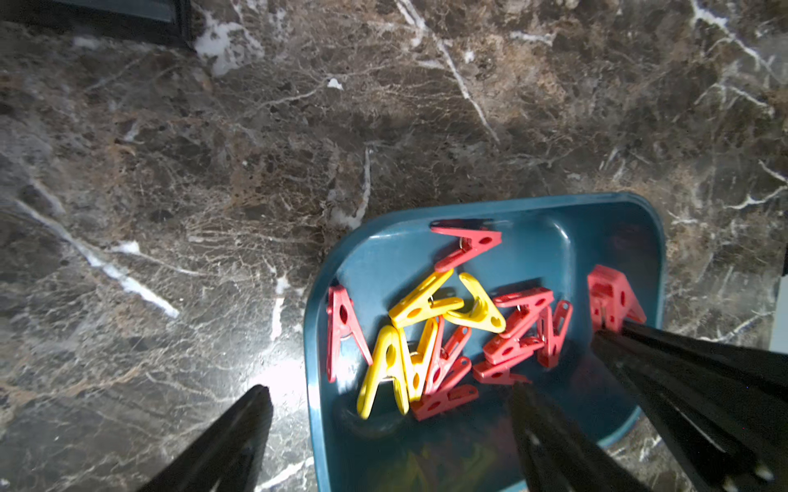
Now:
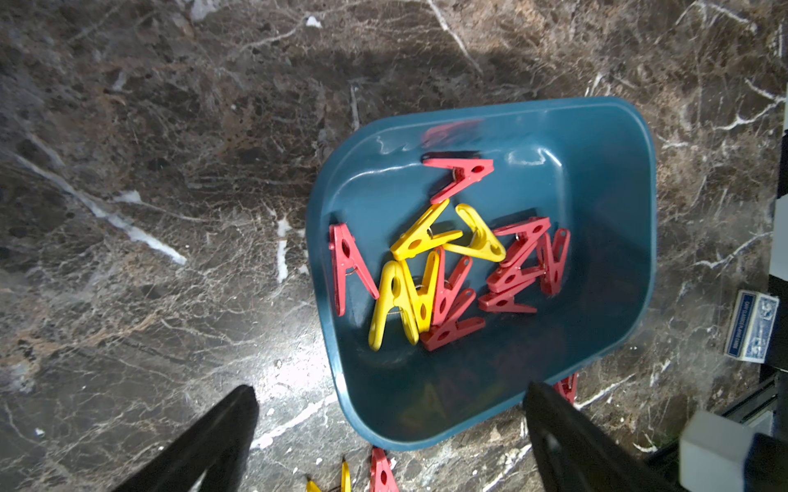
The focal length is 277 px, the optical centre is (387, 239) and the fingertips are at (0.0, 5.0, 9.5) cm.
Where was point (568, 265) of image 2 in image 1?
[568, 339]
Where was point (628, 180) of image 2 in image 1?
[635, 259]
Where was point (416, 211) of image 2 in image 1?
[419, 276]
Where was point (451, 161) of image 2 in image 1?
[460, 231]
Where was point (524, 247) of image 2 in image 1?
[525, 319]
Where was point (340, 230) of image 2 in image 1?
[339, 295]
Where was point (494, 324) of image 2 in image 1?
[488, 395]
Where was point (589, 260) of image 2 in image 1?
[589, 335]
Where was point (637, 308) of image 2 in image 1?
[635, 399]
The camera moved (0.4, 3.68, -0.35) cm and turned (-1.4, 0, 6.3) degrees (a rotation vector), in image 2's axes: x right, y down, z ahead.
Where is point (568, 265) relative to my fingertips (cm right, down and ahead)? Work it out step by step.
Same point in image 1: (568, 339)
Lens distortion: small, but non-square pixels can throw off triangulation
Depth: about 26.0 cm
Right of the camera = (x - centre x) * depth / focal length = (568 - 387) * 26.0 / 277 = 17.0 cm
Down from the camera = (y - centre y) * depth / focal length = (265 - 239) * 26.0 / 277 = 2.4 cm
From the fingertips = (right, down, depth) - fingertips = (17.0, 2.4, 26.0) - (0.0, 5.0, 9.5) = (17.0, -2.6, 16.5) cm
Would the fingertips close on that exact spot? no
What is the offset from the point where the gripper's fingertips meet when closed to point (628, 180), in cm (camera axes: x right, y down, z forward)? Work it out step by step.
Same point in image 1: (635, 259)
Lens distortion: small, but non-square pixels can throw off triangulation
Depth: about 21.1 cm
Right of the camera: about 18.5 cm
Down from the camera: about -4.2 cm
From the fingertips = (right, down, depth) - fingertips = (18.5, -4.2, 21.1) - (0.0, 5.0, 9.5) = (18.5, -9.2, 11.6) cm
Would the fingertips close on that exact spot? no
